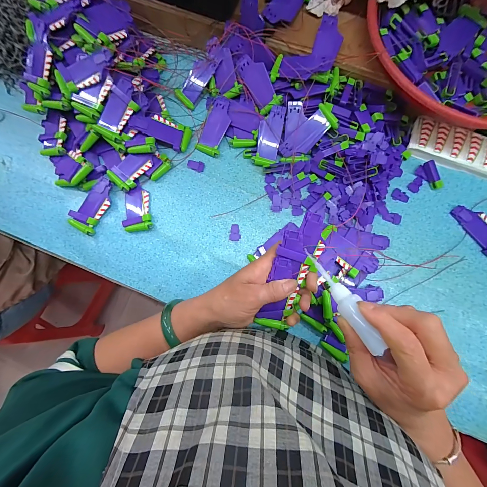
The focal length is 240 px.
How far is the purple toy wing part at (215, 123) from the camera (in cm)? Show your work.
Edges: (226, 98), (204, 153)
Physical size ~ 9.6 cm
Size in the image = sqrt((226 - 204)**2 + (153 - 98)**2) = 59 px
Depth = focal length * physical size / size in the image = 240 * 9.6 / 59 = 39.1 cm
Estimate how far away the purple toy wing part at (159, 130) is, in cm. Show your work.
Edges: (130, 118), (189, 142)
Physical size ~ 10.2 cm
Size in the image = sqrt((189 - 130)**2 + (142 - 118)**2) = 64 px
Depth = focal length * physical size / size in the image = 240 * 10.2 / 64 = 38.2 cm
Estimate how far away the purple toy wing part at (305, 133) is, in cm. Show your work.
Edges: (323, 114), (284, 157)
Physical size ~ 8.9 cm
Size in the image = sqrt((323 - 284)**2 + (157 - 114)**2) = 58 px
Depth = focal length * physical size / size in the image = 240 * 8.9 / 58 = 36.8 cm
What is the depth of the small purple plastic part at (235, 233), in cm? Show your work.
Edges: (235, 224), (235, 241)
Physical size ~ 2.8 cm
Size in the image = 241 - 224 = 17 px
Depth = focal length * physical size / size in the image = 240 * 2.8 / 17 = 39.5 cm
